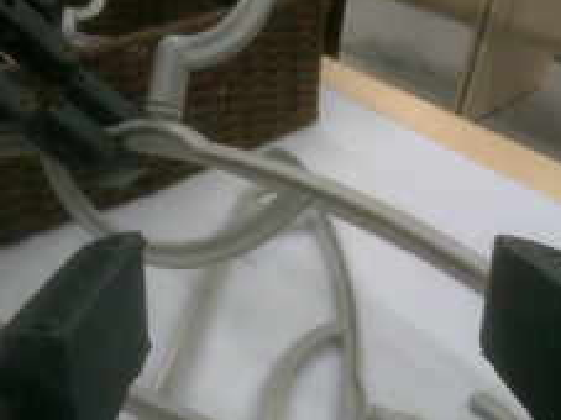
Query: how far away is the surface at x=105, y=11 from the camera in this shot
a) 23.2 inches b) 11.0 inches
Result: a
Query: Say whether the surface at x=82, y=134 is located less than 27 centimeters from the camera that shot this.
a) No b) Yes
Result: b
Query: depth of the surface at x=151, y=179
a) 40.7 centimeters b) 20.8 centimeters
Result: a
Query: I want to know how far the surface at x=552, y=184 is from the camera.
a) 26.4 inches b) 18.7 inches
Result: b
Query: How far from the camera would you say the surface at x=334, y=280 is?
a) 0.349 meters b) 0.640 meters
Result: a
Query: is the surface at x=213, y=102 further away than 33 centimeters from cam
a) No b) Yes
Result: b
